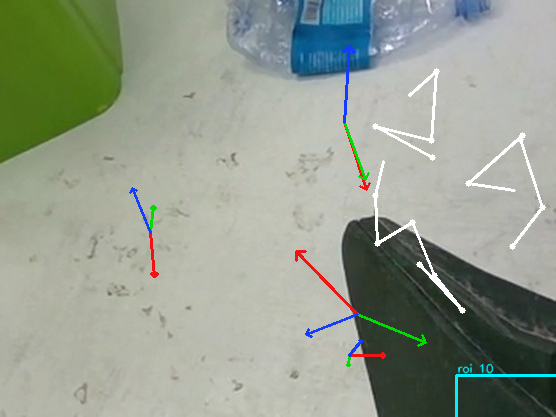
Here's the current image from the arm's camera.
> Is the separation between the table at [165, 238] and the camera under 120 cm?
yes
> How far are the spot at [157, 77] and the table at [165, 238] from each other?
18.8 cm
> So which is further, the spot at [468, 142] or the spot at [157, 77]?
the spot at [157, 77]
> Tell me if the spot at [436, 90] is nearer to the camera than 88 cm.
yes
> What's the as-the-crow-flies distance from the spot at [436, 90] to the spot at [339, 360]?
21.2 cm
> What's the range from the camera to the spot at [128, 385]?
47.3 cm
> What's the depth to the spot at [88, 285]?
53.4 cm
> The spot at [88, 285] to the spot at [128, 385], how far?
9.7 cm
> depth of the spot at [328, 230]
48.8 cm
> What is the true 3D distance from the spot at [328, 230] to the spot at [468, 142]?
11.1 cm
